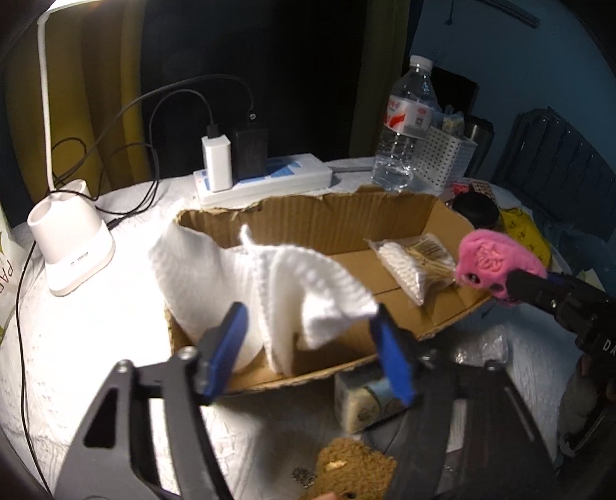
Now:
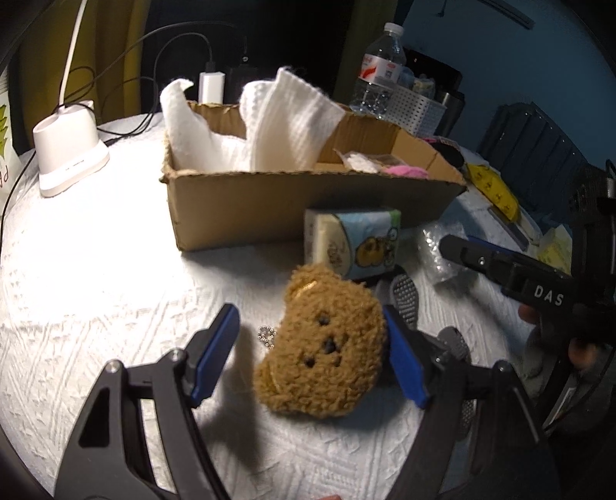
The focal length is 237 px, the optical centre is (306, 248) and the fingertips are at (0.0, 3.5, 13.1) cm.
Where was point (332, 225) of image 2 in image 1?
[363, 398]
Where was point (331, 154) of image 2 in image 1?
[360, 243]
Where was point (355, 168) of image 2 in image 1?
[390, 264]
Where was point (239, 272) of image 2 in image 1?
[270, 417]
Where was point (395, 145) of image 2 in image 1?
[429, 219]
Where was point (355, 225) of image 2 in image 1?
[386, 391]
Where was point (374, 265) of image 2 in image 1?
[403, 406]
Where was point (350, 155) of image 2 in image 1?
[382, 244]
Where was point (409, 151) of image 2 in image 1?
[444, 226]
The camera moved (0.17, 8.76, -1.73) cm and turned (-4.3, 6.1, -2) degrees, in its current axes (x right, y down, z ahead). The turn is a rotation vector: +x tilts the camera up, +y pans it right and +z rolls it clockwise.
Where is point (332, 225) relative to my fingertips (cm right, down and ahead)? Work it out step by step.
Match in image 1: (363, 398)
Lens distortion: too large to triangulate
Estimated depth ≈ 13.4 cm
Right of the camera = (x - centre x) * depth / focal length = (332 - 306) * 13.4 / 237 = 1.5 cm
Down from the camera = (y - centre y) * depth / focal length = (225 - 248) * 13.4 / 237 = -1.3 cm
Offset = (right, down, depth) - fingertips = (1.5, -1.3, 13.4) - (0.0, 3.5, 13.1) = (1.5, -4.8, 0.3) cm
Between the fingers? no
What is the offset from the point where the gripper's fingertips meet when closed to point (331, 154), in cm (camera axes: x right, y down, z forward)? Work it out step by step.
Match in image 1: (360, 243)
Lens distortion: too large to triangulate
Estimated depth ≈ 26.1 cm
Right of the camera ≈ 3.0 cm
Down from the camera ≈ -11.0 cm
Offset = (right, down, depth) - fingertips = (3.0, -11.0, 26.1) - (0.0, 3.5, 13.1) = (3.0, -14.5, 13.0) cm
Between the fingers? no
